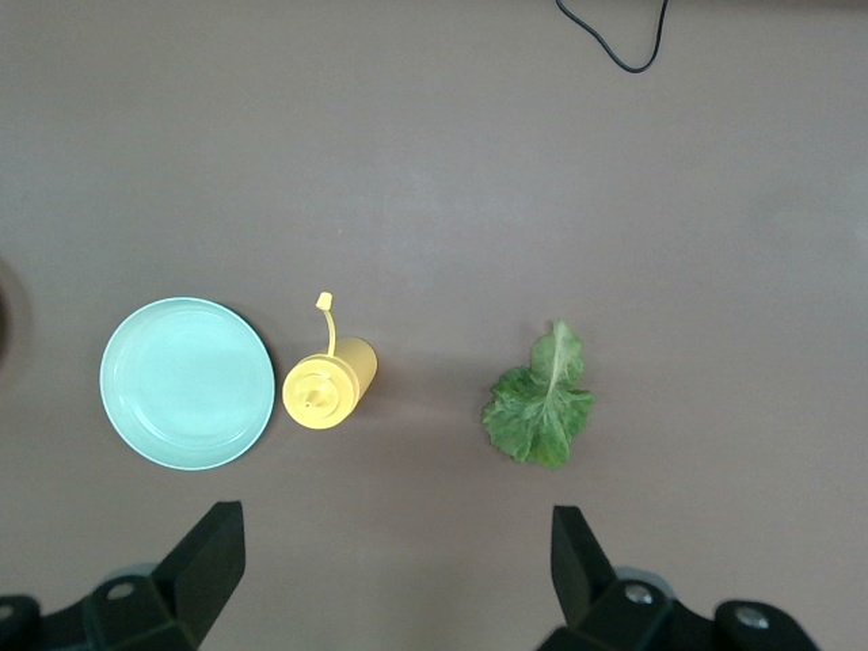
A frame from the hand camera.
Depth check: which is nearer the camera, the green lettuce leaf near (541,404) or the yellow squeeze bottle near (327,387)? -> the yellow squeeze bottle
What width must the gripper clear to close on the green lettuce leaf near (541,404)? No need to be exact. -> approximately 11 cm
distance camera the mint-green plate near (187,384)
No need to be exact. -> approximately 61 cm
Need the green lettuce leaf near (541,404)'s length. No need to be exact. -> approximately 16 cm
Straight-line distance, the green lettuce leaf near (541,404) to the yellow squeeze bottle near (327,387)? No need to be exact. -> approximately 26 cm
